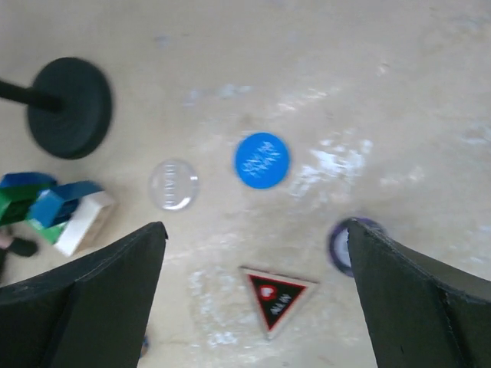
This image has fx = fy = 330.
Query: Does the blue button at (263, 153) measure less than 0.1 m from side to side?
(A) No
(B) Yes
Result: B
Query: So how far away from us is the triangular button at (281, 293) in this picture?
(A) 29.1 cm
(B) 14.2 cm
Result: A
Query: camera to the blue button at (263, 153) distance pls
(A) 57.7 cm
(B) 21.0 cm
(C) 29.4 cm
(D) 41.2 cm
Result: C
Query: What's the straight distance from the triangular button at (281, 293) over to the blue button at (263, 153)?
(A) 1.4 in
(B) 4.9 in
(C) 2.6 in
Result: B
